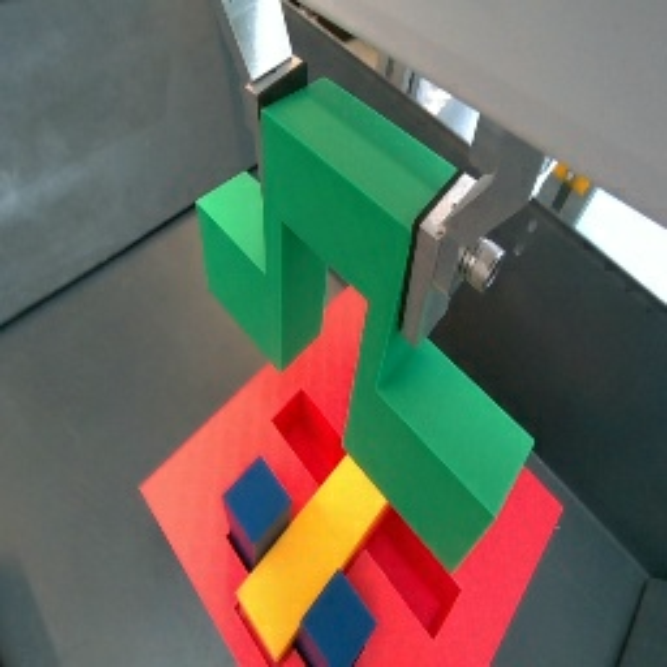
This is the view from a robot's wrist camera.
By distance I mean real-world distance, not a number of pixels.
how far the point at (32, 597) from the point at (384, 241)
Answer:
~13.7 in.
Determine whether the point at (92, 363) is positioned at a distance of less than 10 in from the camera.
Answer:
No.
The point at (384, 241) closer than 2.7 in to the lens?
Answer:
No.
